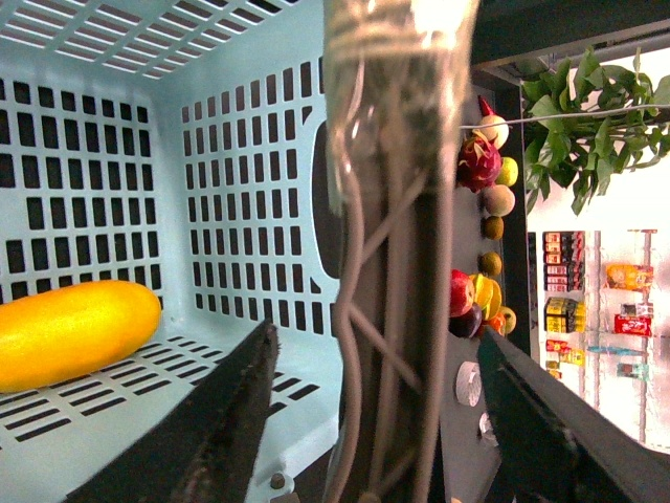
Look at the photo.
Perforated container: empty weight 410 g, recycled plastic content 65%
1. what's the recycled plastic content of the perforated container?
The perforated container has 65% recycled plastic content.
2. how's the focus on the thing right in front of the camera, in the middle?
Blurry, out of focus
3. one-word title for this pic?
Fruit
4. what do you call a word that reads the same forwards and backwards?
A palindrome
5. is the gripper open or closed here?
Open, fingers apart
6. How far is it from the yellow mango @ <68, 335> over to the spot at pixel <269, 274>?
14 centimeters
